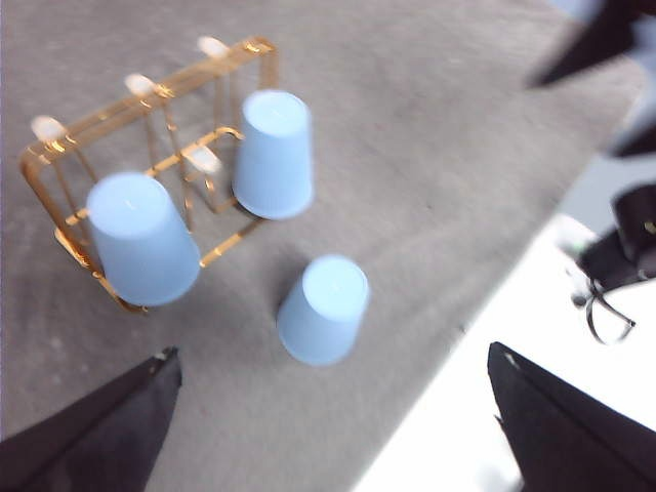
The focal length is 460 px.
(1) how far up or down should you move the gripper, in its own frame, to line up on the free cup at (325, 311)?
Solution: down 104 millimeters
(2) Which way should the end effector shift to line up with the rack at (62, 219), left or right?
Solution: left
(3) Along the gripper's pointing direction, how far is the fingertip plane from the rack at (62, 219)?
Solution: 264 millimeters
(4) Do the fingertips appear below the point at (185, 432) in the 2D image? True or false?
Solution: false
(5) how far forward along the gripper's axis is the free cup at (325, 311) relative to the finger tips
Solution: 218 millimeters
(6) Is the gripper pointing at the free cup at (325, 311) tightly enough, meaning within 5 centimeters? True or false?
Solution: false
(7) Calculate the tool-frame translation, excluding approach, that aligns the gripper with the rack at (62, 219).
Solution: left 227 millimeters and down 44 millimeters
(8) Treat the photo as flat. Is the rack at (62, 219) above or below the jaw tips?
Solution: above
